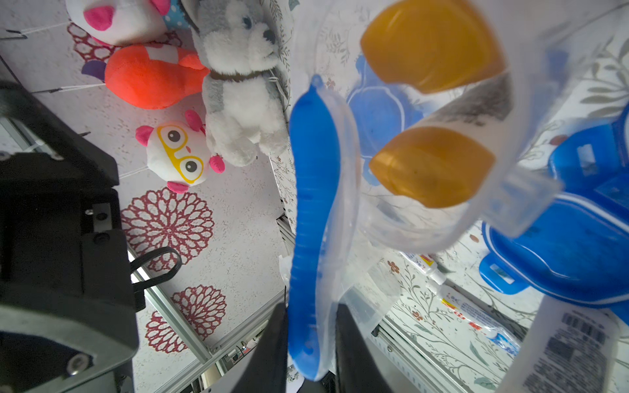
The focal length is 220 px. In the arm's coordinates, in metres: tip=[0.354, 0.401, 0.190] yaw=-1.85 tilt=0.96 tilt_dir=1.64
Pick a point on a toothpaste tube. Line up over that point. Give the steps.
Toothpaste tube: at (424, 264)
Where the gripper would land: (491, 167)
Gap right in the picture ≈ -0.003 m
Gap up in the picture ≈ -0.123 m
Picture right, in the arm's axes = (cos(yaw), sin(yaw)) = (cos(-1.85), sin(-1.85)) = (-0.276, -0.961)
Picture up, in the arm's axes = (-sin(yaw), cos(yaw)) = (0.961, -0.276)
Move = gap right × picture right + gap up × picture up = -0.003 × (-0.276, -0.961) + (-0.123) × (0.961, -0.276) = (-0.117, 0.037) m
New position = tip + move = (0.354, 0.401) + (-0.117, 0.037) = (0.237, 0.438) m
Length of the move = √((-0.117)² + 0.037²) = 0.123 m
Already lined up (within 0.02 m)? 0.123 ≥ 0.02, so no
